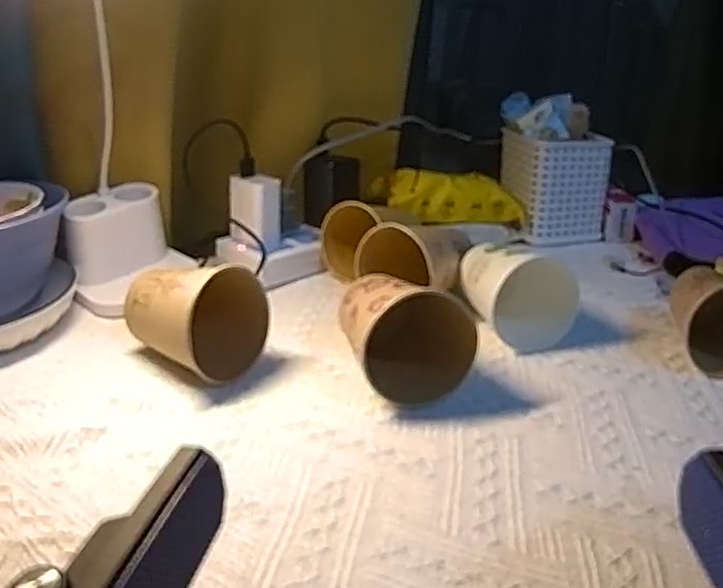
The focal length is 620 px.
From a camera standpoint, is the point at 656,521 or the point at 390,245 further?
the point at 390,245

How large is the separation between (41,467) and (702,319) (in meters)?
0.45

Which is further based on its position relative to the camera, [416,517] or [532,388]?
[532,388]

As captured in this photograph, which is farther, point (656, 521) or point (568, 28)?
point (568, 28)

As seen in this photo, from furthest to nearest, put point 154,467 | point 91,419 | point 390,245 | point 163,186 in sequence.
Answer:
point 163,186
point 390,245
point 91,419
point 154,467

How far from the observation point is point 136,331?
0.39 meters

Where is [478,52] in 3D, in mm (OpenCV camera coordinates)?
(149, -321, 770)

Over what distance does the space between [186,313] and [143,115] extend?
23.0cm

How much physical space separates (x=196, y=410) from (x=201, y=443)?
1.30 inches

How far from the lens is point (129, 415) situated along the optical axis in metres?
0.34

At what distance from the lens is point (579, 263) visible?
0.60m

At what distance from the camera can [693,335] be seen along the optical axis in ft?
1.39

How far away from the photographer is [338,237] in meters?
0.54

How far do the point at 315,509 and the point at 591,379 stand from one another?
21.2 cm

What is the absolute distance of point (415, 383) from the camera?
368 millimetres

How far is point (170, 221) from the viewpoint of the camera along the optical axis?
549 mm

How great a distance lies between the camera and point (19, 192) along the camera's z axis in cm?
44.5

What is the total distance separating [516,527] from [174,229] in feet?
1.37

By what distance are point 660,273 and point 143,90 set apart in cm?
50.9

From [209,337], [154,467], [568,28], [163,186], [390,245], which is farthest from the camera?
[568,28]

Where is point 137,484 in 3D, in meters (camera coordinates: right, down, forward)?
(-0.113, 0.093, 0.284)

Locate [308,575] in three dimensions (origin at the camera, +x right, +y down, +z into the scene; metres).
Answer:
(-0.025, 0.117, 0.240)

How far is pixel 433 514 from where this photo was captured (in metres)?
0.28
